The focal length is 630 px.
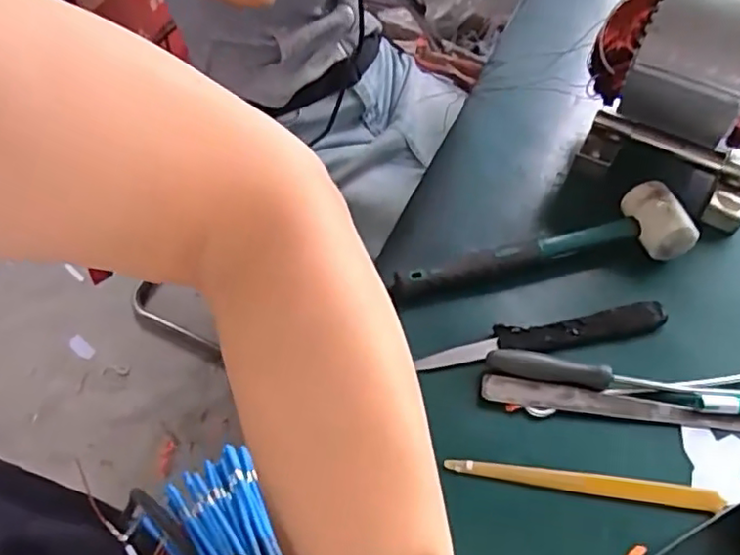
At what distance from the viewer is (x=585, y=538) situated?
0.477 metres

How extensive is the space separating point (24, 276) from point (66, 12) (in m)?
1.511

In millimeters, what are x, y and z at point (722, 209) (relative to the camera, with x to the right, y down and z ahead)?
(363, -70, 642)

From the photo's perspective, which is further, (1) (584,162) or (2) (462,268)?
(1) (584,162)

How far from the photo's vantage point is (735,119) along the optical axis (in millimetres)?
592

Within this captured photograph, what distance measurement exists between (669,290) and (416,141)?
435 millimetres

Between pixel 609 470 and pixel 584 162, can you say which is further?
pixel 584 162

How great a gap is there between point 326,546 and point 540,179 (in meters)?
0.561

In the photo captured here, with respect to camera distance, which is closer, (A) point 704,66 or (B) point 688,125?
(A) point 704,66

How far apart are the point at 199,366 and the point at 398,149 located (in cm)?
74.0

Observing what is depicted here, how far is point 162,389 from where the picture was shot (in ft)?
4.519

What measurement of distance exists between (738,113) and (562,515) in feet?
1.318

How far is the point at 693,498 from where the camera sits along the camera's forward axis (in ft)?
1.612

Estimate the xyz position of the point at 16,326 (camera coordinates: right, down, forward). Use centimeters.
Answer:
(-82.6, 11.5, 146.1)

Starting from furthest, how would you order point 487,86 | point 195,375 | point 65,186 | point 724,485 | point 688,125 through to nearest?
1. point 195,375
2. point 487,86
3. point 688,125
4. point 724,485
5. point 65,186

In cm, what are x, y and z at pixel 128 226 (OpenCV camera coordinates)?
(-8.0, -1.7, 20.6)

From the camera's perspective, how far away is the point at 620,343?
57.3cm

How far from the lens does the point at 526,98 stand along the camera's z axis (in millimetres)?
747

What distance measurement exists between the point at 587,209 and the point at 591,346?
0.165 meters

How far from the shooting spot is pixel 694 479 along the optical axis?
1.657ft

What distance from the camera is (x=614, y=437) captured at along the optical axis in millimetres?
523

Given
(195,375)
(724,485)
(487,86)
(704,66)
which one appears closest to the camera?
(724,485)

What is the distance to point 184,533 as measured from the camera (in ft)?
1.050
